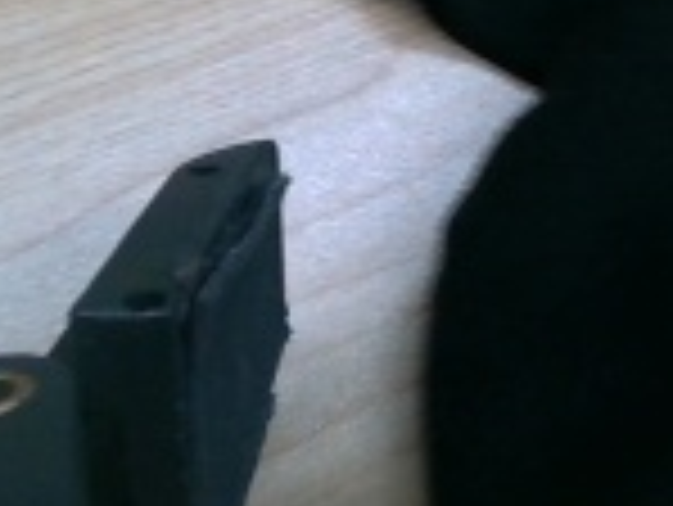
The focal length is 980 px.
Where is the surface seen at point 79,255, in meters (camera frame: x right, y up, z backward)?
(-0.030, 0.000, -0.120)

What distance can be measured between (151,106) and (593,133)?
0.194 ft

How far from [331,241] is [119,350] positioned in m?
0.06

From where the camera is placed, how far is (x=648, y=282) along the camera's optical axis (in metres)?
0.12

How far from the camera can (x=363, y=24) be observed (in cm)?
14.0

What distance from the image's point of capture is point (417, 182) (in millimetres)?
132

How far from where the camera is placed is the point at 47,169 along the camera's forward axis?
123 mm

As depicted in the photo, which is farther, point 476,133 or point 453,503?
point 476,133

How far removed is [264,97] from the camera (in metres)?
0.13

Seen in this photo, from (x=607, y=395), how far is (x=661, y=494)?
13 millimetres

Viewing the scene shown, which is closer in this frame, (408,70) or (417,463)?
(417,463)

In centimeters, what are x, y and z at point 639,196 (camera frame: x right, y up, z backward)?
(4.0, 0.7, -12.6)

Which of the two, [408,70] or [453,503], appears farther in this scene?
[408,70]

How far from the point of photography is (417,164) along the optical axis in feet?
0.43

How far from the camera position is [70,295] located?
118 mm

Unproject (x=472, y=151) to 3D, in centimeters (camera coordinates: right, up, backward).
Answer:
(1.9, 1.4, -13.5)

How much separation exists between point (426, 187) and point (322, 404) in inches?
1.29

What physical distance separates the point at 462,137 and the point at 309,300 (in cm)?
3.3

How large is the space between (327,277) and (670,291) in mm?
43

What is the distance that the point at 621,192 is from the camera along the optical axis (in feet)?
0.41

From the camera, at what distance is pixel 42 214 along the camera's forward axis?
121mm
